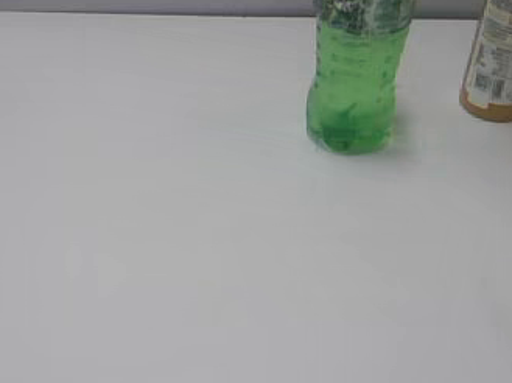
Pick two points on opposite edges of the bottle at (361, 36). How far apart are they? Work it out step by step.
True span: about 5.7 cm
Edge pixels: (315, 29), (403, 44)
Span in pixels = sqrt((403 - 315)^2 + (44 - 29)^2) = 89 px
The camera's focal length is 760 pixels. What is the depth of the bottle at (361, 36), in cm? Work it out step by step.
Depth = focal length * true span / span in pixels = 760 * 5.7 / 89 = 48.7 cm
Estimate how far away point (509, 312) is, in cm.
44.1
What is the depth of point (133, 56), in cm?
64.2
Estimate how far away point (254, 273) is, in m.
0.467
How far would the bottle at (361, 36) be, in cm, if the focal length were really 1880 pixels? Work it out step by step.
Depth = focal length * true span / span in pixels = 1880 * 5.7 / 89 = 120.4 cm
